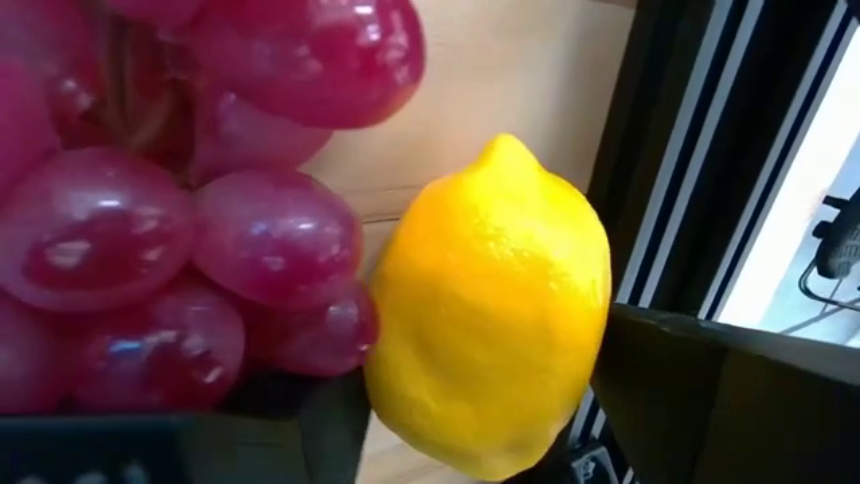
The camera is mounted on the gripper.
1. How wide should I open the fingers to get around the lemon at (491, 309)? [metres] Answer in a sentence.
The real-world width of the lemon at (491, 309) is close to 0.044 metres.
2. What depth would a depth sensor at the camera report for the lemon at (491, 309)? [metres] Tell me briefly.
The camera depth at the lemon at (491, 309) is 0.075 metres.
